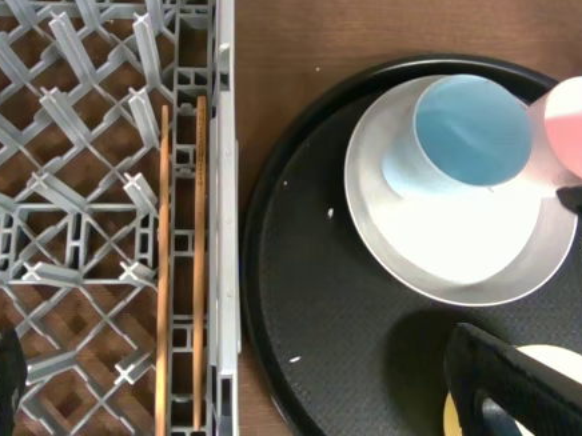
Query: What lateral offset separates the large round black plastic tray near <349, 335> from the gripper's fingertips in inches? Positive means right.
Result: +3.3
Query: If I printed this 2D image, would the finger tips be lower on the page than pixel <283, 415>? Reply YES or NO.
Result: NO
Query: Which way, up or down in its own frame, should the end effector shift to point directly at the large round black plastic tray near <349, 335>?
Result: down
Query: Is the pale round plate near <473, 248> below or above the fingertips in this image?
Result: above
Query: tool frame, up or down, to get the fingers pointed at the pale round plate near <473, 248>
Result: down
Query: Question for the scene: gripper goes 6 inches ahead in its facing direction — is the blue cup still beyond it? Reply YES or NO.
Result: YES
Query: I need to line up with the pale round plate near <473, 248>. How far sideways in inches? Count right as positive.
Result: +7.4
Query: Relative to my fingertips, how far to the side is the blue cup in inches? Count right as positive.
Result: +5.8
